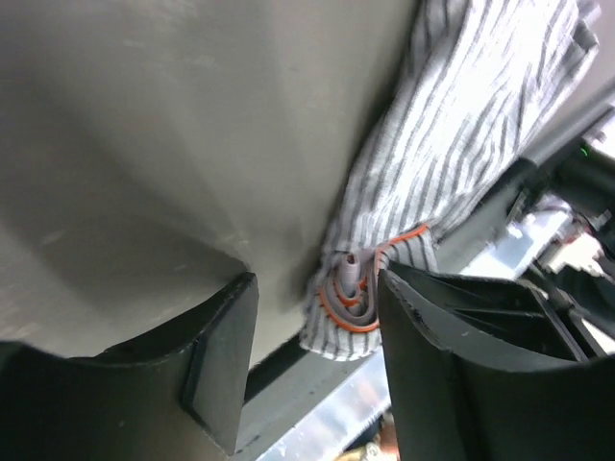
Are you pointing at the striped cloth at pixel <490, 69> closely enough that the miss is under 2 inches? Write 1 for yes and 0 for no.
0
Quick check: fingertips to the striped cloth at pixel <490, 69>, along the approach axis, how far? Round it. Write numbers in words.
Two inches
